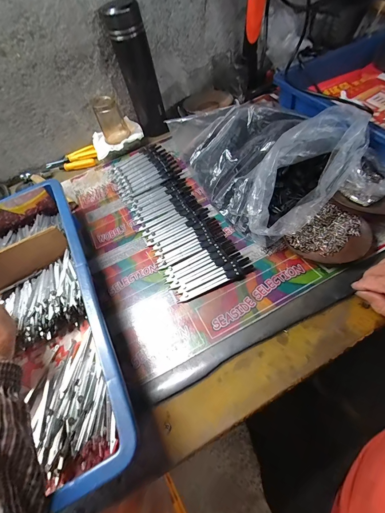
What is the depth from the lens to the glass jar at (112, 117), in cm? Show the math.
Edges: (98, 96), (120, 142)
Actual span parallel to the image plane: about 11.3 cm
Span in the image = sqrt((120 - 98)^2 + (142 - 96)^2) = 51 px
Focal length: about 260 px
Distance from the camera = focal length * actual span / span in the image = 260 * 11.3 / 51 = 57.6 cm
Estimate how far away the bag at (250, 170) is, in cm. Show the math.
Edges: (171, 146), (368, 146)
Actual span parallel to the image plane: about 33.9 cm
Span in the image = 368 - 171 = 197 px
Distance from the camera = focal length * actual span / span in the image = 260 * 33.9 / 197 = 44.7 cm
